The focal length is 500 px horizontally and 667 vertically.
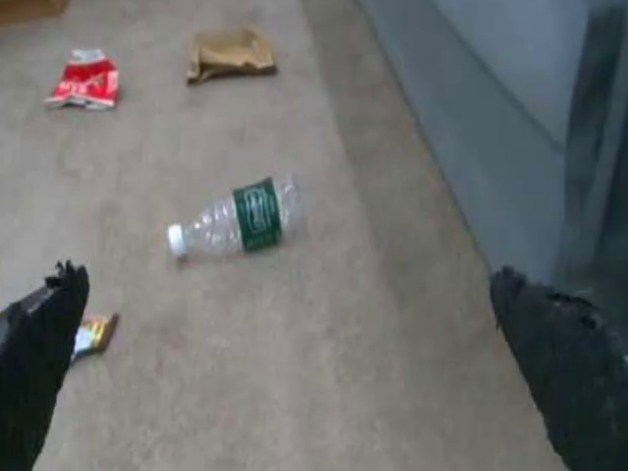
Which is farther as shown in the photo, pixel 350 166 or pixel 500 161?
pixel 350 166

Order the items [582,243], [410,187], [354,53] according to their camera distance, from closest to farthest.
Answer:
[582,243] < [410,187] < [354,53]

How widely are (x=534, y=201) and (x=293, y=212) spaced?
30.2 cm

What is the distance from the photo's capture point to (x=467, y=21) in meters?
0.560

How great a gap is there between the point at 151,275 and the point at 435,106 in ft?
1.435

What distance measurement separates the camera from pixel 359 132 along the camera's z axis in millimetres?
847

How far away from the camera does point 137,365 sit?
54.5 centimetres

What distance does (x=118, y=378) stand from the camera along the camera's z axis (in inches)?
21.05

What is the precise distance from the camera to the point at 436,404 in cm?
50.5

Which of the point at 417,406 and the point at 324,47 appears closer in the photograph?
the point at 417,406

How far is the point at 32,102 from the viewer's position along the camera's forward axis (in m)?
1.022

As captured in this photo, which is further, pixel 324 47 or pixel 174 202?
pixel 324 47

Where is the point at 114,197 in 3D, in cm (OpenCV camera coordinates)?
(-32.3, -4.6, 77.0)

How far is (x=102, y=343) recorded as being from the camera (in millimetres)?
563

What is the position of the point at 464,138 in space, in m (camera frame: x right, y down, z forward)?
(0.181, -0.087, 0.640)

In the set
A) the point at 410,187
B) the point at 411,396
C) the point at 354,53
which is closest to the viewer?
the point at 411,396

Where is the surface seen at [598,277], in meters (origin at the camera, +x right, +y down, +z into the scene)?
(0.229, 0.027, 0.431)

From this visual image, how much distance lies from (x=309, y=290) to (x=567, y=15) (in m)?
0.341

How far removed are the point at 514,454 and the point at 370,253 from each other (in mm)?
254

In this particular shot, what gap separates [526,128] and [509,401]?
19.6cm

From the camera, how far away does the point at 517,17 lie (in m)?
0.451

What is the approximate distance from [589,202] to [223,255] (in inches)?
16.65

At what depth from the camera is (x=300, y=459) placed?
0.468 m
